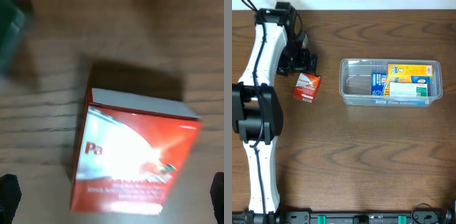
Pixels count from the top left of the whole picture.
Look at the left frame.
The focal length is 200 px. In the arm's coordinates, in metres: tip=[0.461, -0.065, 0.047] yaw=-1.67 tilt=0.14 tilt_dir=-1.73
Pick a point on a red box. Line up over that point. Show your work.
Red box: pixel (130, 156)
Going straight down, the gripper lands at: (102, 146)
Offset right in the picture ≈ 0.018 m
Offset up in the picture ≈ -0.009 m
Picture right, in the arm's axes = (cos(yaw), sin(yaw)) = (cos(-1.67), sin(-1.67)) = (-0.099, -0.995)
Picture up, in the arm's axes = (-sin(yaw), cos(yaw)) = (0.995, -0.099)
Move = offset right · picture right + offset up · picture up = 0.018 · (-0.099, -0.995) + (-0.009) · (0.995, -0.099) = (-0.011, -0.017) m
Goal = tip + move = (0.461, -0.065) + (-0.011, -0.017) = (0.450, -0.082) m
Length of the move = √((-0.011)² + (-0.017)²) = 0.02025 m
Lined up before the move (within 0.02 m)? 0.02025 ≥ 0.02, so no
